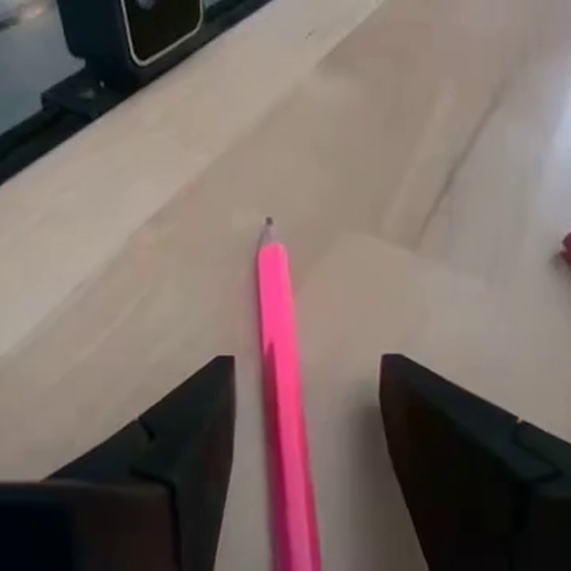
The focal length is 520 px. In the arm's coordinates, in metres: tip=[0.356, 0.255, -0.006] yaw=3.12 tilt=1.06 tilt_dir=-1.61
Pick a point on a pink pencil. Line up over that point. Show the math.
Pink pencil: pixel (294, 516)
Going straight down, the gripper lands at: (303, 385)
Offset right in the picture ≈ -0.003 m
Offset up in the picture ≈ -0.027 m
Picture right, in the arm's axes = (cos(yaw), sin(yaw)) = (cos(3.12), sin(3.12)) = (-1.000, 0.022)
Picture up, in the arm's axes = (-sin(yaw), cos(yaw)) = (-0.022, -1.000)
Move = offset right · picture right + offset up · picture up = -0.003 · (-1.000, 0.022) + (-0.027) · (-0.022, -1.000) = (0.004, 0.027) m
Target = tip + move = (0.356, 0.255) + (0.004, 0.027) = (0.360, 0.282) m
Distance to move = √(0.004² + 0.027²) = 0.027 m
Lined up before the move (within 0.02 m)? 0.027 ≥ 0.02, so no
